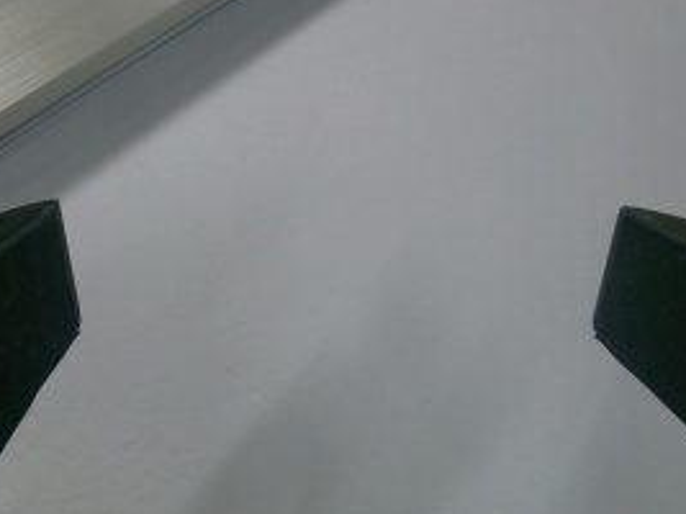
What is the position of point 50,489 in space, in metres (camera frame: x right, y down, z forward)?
(-0.076, 0.061, 0.141)

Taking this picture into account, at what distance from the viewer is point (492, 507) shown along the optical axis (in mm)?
145

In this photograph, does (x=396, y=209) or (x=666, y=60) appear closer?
(x=396, y=209)

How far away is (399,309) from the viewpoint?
176 mm

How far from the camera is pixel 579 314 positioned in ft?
0.585

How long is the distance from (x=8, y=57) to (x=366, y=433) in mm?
206

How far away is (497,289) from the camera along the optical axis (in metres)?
0.182

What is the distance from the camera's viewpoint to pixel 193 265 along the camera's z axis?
0.597 feet

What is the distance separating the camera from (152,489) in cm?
14.2

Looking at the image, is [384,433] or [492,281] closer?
[384,433]

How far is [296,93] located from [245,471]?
15.3 cm

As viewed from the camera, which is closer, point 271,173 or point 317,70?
point 271,173

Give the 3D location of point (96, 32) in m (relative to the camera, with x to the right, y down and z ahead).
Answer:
(-0.107, -0.097, 0.230)

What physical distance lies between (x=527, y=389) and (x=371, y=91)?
13.5 centimetres

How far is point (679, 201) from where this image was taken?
207mm

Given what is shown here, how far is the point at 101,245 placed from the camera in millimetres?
185

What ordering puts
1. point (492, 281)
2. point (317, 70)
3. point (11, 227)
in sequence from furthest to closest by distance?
point (317, 70) > point (492, 281) > point (11, 227)

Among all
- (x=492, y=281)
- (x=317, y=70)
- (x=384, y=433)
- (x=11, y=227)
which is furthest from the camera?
(x=317, y=70)

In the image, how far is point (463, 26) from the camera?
0.265 meters

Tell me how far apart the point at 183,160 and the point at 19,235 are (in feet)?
0.453

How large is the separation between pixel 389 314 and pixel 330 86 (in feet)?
0.366

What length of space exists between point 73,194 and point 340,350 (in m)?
0.115

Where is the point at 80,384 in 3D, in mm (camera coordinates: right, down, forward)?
(-76, 37, 157)
